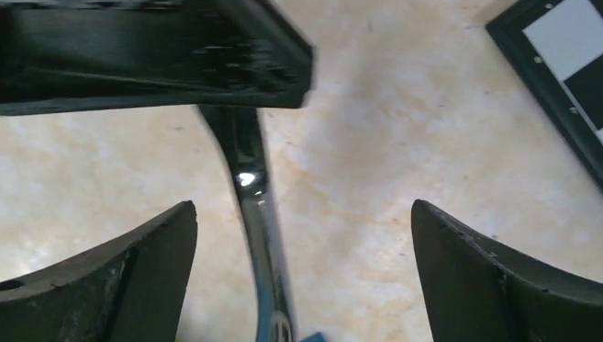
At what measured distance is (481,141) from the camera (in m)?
0.246

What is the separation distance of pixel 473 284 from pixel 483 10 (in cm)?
19.9

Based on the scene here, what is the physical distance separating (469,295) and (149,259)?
8.1 cm

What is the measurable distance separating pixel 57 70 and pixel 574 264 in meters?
0.292

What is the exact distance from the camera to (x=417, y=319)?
0.270 m

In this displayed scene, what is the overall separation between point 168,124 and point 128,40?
7.62 inches

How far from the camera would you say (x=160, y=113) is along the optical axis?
0.896 ft

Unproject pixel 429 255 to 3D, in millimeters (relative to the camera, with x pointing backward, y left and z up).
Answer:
(-128, -41, -27)

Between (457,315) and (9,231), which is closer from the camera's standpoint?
(457,315)

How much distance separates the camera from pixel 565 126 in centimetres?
21.9

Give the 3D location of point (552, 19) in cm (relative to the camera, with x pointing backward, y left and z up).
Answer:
(-21.0, -14.0, 8.4)

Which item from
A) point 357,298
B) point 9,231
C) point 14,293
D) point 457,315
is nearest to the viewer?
point 14,293

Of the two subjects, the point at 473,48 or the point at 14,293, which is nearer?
the point at 14,293

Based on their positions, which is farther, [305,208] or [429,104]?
[305,208]

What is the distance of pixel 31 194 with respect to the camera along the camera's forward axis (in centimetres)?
29.7

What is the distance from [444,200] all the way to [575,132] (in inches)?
3.29

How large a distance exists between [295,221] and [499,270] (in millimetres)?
193

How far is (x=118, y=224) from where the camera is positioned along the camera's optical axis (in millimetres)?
291

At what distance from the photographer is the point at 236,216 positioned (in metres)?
0.277

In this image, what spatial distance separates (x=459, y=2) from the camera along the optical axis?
23.4 centimetres

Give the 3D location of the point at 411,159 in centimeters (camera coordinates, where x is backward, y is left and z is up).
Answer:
(-25.4, -7.1, 0.8)

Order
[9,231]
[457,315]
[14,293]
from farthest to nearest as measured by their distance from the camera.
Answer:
[9,231] > [457,315] > [14,293]

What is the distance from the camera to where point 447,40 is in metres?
0.239
